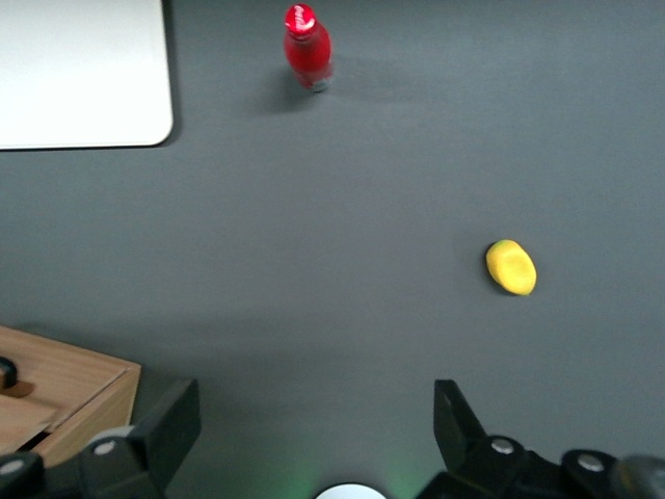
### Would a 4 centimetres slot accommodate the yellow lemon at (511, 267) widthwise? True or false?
false

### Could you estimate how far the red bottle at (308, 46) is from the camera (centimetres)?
Around 39.1 centimetres.

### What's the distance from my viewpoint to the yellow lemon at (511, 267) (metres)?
0.561 metres from the camera.

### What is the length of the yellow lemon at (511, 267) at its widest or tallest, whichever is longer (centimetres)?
Probably 8.3 centimetres.

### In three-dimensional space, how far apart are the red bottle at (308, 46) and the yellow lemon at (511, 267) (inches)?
It's about 15.5 inches.

